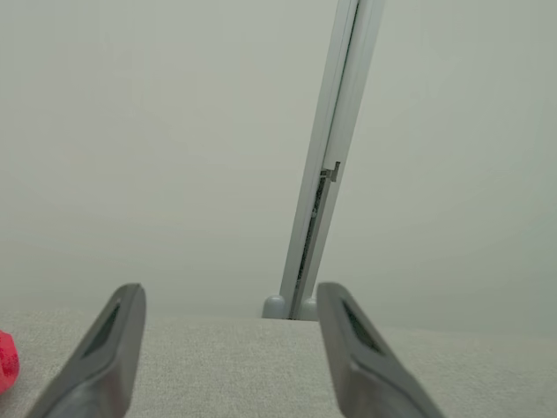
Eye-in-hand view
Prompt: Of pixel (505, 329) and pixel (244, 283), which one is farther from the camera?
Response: pixel (505, 329)

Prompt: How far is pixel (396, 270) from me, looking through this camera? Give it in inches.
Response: roughly 33.6 inches

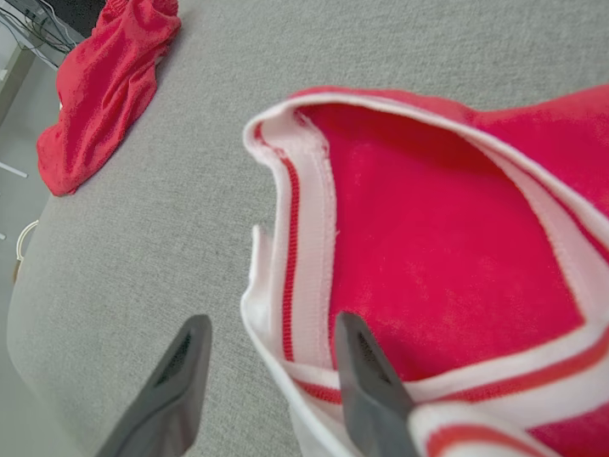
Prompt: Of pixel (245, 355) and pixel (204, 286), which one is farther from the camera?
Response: pixel (204, 286)

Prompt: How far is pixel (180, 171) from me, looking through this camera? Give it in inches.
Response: roughly 11.9 inches

